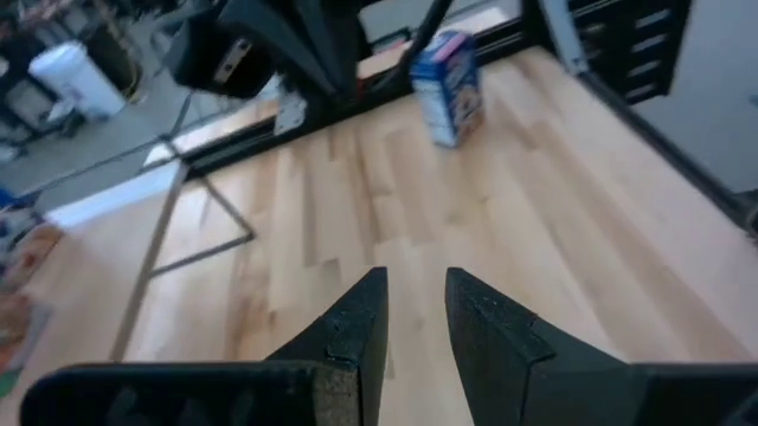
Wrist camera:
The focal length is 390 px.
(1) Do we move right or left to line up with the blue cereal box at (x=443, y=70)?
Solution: right
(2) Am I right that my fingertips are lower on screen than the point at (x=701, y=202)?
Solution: yes
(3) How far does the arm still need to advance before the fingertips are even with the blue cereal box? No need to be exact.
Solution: 362 mm
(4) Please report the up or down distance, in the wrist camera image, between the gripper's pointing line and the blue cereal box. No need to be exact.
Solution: up 63 mm
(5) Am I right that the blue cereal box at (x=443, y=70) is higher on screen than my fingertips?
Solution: yes
